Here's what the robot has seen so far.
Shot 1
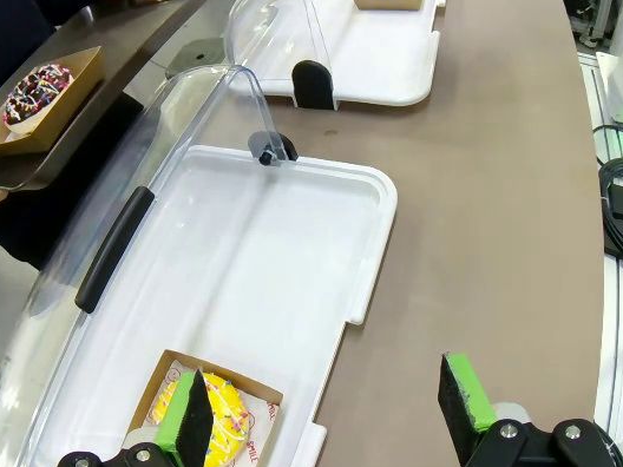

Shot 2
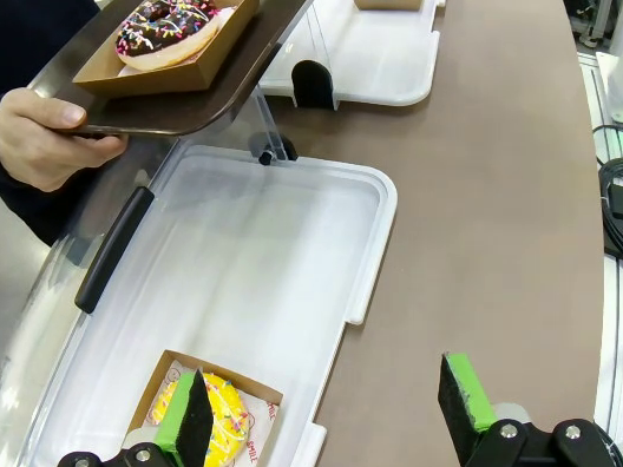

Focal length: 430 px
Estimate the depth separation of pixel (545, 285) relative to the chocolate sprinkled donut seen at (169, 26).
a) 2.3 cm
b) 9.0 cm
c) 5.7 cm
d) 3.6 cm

b

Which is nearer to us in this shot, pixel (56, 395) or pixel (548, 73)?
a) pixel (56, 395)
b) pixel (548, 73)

a

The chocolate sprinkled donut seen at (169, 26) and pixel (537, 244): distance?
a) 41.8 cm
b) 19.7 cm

a

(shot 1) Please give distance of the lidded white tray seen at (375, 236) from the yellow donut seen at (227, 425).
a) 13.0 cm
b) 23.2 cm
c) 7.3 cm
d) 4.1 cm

b

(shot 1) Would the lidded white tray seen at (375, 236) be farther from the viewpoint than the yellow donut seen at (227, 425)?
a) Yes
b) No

a

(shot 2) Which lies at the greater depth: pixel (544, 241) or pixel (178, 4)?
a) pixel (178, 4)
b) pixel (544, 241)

b

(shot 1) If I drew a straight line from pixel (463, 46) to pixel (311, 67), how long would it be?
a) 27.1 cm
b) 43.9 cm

a

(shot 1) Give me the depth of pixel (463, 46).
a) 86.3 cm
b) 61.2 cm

b

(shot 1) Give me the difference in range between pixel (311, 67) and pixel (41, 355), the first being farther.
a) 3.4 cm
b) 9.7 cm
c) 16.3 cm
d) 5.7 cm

b

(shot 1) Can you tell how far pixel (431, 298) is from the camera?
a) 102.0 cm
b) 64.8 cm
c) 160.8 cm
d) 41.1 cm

d

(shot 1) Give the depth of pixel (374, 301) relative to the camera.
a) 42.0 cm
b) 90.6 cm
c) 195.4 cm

a

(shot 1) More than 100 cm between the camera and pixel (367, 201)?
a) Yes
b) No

b

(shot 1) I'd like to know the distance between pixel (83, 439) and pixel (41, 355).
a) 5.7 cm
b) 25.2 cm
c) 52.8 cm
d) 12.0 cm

d

